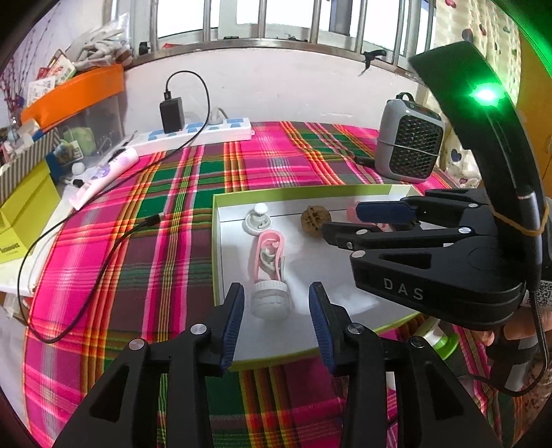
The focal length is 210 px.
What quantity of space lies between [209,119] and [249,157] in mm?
148

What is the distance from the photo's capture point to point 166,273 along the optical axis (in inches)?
6.56

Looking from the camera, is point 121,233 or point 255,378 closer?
point 255,378

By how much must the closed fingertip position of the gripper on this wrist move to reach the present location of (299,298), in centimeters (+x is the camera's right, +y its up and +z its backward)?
(1.8, -1.5, -2.9)

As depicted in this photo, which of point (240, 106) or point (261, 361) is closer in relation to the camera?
point (261, 361)

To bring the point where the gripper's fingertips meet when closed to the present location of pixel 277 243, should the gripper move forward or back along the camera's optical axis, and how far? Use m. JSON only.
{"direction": "forward", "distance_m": 0.045}

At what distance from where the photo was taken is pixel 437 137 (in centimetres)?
23.3

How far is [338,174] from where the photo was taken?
297 mm

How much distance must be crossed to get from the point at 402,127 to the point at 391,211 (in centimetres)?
18.0

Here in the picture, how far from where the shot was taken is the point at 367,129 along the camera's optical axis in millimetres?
493

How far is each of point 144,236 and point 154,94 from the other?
457 millimetres

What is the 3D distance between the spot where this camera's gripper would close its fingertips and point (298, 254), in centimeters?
6.5

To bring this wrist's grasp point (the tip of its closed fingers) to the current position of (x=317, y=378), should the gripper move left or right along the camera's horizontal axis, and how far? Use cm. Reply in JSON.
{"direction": "right", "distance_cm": 2.8}

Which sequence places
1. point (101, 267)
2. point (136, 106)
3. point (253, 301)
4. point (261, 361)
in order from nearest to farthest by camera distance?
point (261, 361)
point (253, 301)
point (101, 267)
point (136, 106)

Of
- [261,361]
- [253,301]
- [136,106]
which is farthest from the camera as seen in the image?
[136,106]

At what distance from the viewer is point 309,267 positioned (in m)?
0.18

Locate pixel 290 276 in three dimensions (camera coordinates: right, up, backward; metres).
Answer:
(0.012, -0.035, -0.174)

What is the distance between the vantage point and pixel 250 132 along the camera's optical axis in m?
0.36

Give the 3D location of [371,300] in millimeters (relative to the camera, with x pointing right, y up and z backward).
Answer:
(80, -55, -159)

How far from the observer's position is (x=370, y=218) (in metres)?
0.17

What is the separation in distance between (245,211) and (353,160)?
234 millimetres

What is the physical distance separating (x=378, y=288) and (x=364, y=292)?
0.284 ft

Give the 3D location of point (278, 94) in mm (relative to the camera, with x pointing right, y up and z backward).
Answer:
(7, 371, -478)

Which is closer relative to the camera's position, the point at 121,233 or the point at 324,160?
the point at 121,233

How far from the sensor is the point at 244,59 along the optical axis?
0.39 metres

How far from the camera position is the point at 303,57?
0.41 metres

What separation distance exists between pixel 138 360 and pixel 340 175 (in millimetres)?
311
